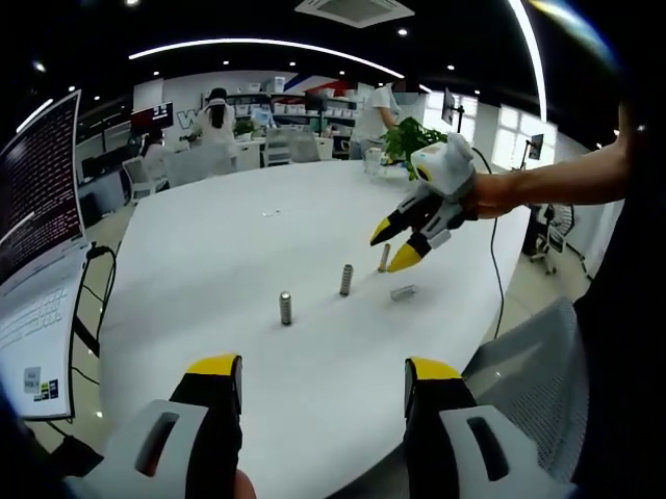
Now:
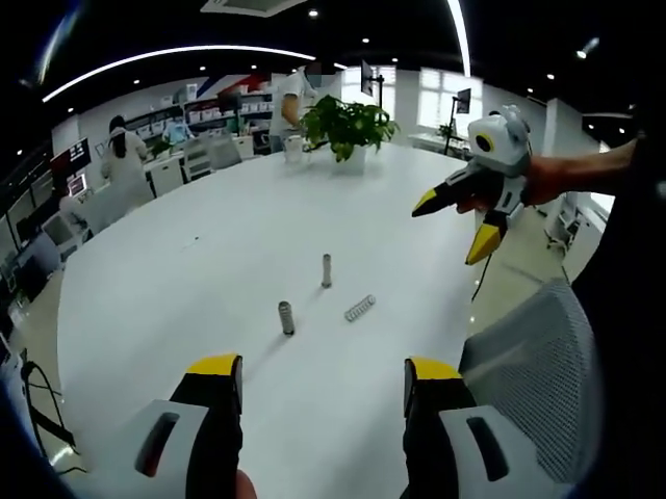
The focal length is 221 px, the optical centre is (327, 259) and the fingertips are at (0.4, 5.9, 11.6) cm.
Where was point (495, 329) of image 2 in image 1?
[506, 335]
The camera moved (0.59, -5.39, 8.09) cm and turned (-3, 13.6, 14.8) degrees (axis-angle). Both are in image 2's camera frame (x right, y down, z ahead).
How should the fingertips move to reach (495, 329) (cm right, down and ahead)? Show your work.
In image 1: (506, 335)
Lens distortion: too large to triangulate
Depth by eye ≈ 21.6 cm
Right of the camera ≈ 22.0 cm
Down from the camera ≈ 9.2 cm
Offset = (right, down, depth) − fingertips = (22.0, 9.2, 21.6) − (0.4, 5.9, 11.6) = (21.6, 3.3, 10.0) cm
Between the fingers? no
